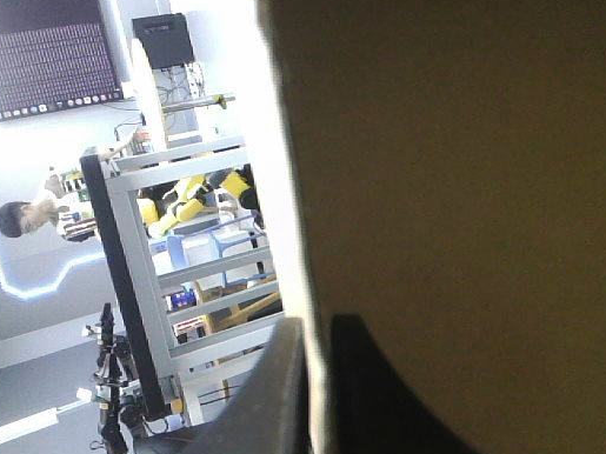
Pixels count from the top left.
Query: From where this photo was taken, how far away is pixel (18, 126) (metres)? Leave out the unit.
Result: 6.063
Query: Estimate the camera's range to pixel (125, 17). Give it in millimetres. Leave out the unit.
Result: 6173
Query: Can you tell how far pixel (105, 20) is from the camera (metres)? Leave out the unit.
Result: 6.129
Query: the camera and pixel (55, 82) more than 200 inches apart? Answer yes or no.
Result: Yes.
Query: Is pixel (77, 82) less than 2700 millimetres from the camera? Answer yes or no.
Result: No.
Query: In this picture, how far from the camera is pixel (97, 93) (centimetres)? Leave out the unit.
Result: 618.0
